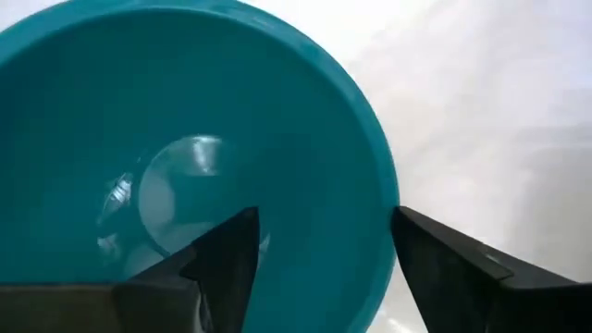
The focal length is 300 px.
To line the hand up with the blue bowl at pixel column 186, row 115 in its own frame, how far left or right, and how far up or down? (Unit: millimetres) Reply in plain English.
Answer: Move 63 millimetres to the left and 31 millimetres up.
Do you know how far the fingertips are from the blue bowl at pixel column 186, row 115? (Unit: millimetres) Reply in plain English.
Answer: About 84 millimetres.
